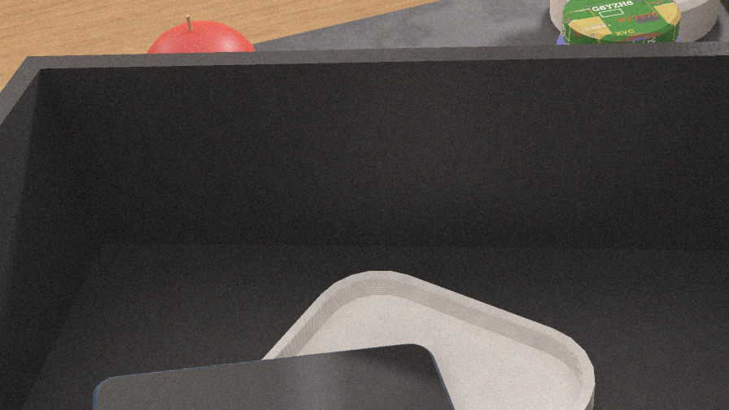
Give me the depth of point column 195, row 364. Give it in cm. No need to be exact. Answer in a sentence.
From the lens, point column 195, row 364 is about 48 centimetres away.
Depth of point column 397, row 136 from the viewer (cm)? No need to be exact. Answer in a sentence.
From the look of it, point column 397, row 136 is 48 centimetres from the camera.
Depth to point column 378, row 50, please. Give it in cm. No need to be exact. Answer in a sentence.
In camera coordinates, point column 378, row 50 has a depth of 47 centimetres.
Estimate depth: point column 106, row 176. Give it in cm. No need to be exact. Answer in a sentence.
The depth of point column 106, row 176 is 52 centimetres.
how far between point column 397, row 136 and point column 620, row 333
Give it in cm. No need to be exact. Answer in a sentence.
The actual distance between point column 397, row 136 and point column 620, row 333 is close to 14 centimetres.
